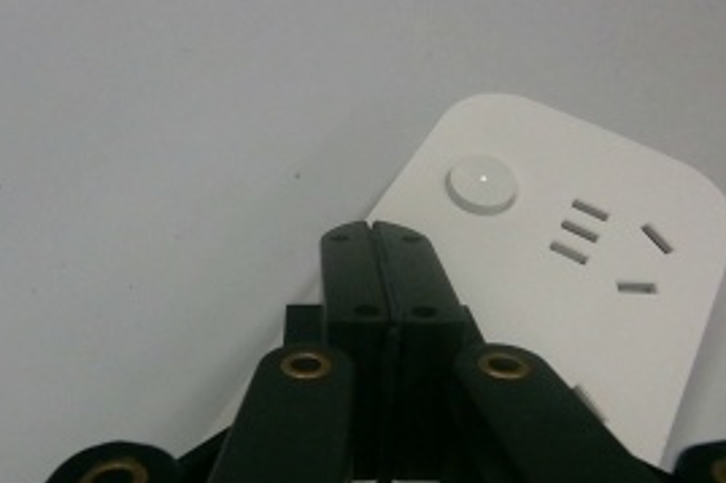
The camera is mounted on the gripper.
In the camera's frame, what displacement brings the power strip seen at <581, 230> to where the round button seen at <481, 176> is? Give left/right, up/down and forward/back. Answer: 0.8 in to the left, 0.5 in up, 0.2 in forward
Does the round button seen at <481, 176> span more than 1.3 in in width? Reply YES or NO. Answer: NO
